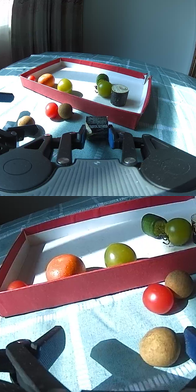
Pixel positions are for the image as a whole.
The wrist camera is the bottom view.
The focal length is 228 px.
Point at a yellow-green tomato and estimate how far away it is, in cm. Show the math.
Location: (120, 255)
Endpoints: (104, 256), (133, 250)
Size in pixels = √((133 - 104)² + (256 - 250)²) = 30 px
Physical size ≈ 3.2 cm
Distance from the camera = focal length · physical size / size in pixels = 228 · 3.2 / 30 = 24.3 cm
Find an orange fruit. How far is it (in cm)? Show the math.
Location: (65, 267)
Endpoints: (45, 270), (82, 261)
Size in pixels = √((82 - 45)² + (270 - 261)²) = 38 px
Physical size ≈ 4.1 cm
Distance from the camera = focal length · physical size / size in pixels = 228 · 4.1 / 38 = 24.6 cm
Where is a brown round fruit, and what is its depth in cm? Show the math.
Location: (179, 284)
Endpoints: (170, 272), (190, 295)
Size in pixels = √((190 - 170)² + (295 - 272)²) = 30 px
Physical size ≈ 2.8 cm
Distance from the camera = focal length · physical size / size in pixels = 228 · 2.8 / 30 = 21.3 cm
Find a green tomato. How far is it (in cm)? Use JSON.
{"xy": [177, 231], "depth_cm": 27.2}
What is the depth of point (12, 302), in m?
0.214
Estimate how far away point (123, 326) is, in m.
0.193
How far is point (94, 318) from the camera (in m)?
0.207
